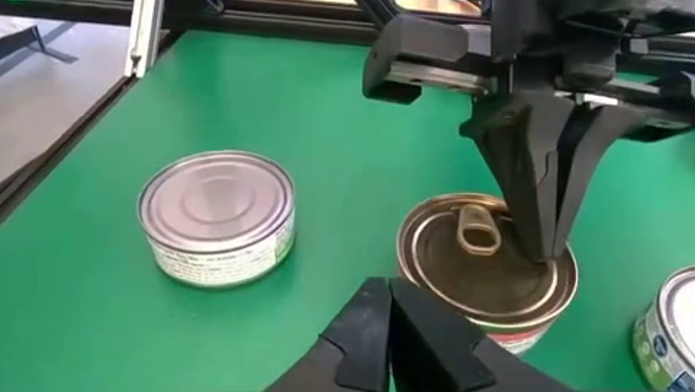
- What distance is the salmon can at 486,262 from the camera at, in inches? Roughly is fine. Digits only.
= 8
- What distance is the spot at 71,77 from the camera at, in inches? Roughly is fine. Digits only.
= 84
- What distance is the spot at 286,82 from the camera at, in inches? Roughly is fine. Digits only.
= 17
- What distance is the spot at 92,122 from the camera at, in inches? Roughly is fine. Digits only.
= 15
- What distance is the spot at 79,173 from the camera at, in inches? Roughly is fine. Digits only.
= 13
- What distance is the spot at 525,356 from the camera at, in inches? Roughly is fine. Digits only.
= 9
